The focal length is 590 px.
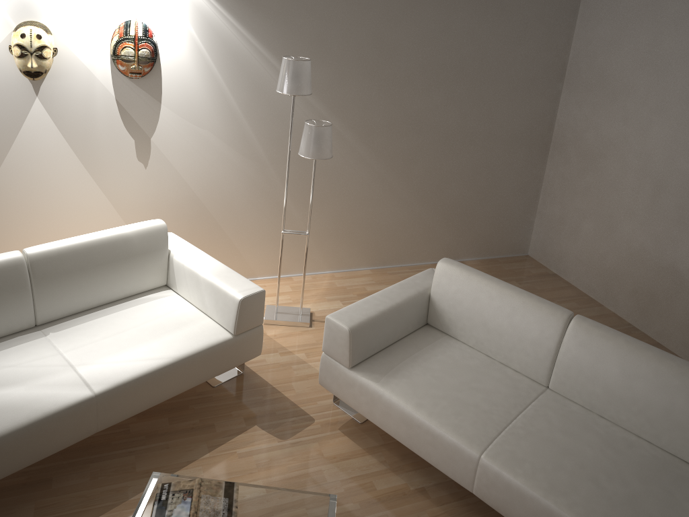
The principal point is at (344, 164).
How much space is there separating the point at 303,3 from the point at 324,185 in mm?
1277

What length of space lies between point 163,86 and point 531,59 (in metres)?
2.77

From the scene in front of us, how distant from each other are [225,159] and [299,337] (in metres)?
1.24

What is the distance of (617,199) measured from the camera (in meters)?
4.30

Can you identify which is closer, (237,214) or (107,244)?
(107,244)

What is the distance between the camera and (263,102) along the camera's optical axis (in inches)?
153

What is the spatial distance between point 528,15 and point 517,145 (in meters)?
1.03

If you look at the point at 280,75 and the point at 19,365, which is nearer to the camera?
the point at 19,365

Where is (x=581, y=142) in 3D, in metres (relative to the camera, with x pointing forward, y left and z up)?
(4.61, -1.86, 0.17)

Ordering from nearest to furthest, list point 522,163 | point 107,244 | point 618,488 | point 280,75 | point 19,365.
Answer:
1. point 618,488
2. point 19,365
3. point 107,244
4. point 280,75
5. point 522,163

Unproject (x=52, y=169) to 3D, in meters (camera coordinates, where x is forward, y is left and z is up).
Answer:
(3.51, 1.74, -0.03)

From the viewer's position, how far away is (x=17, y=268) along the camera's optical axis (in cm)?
269

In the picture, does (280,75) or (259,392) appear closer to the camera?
(259,392)

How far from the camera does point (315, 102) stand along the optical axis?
13.2 feet

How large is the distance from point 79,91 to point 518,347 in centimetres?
278

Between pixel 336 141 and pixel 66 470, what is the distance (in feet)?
8.16

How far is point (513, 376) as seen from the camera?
2.78 m

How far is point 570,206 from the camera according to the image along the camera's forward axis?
15.5ft

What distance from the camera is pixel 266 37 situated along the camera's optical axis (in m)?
3.76

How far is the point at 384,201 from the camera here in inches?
176

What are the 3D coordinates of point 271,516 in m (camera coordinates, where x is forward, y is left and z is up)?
(2.09, 0.26, -1.25)

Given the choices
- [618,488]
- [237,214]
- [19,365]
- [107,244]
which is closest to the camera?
[618,488]

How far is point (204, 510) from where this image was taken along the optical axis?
2.03 meters
